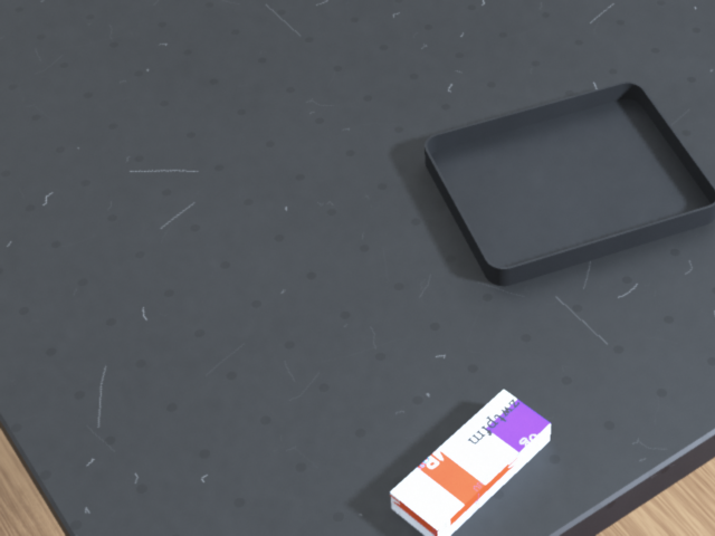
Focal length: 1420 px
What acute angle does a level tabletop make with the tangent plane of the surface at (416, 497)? about 0°
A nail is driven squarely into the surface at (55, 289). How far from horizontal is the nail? about 90°
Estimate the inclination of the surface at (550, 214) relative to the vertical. about 90°
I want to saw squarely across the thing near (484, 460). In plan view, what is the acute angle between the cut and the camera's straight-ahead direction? about 45°
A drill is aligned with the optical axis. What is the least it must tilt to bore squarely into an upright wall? about 48°
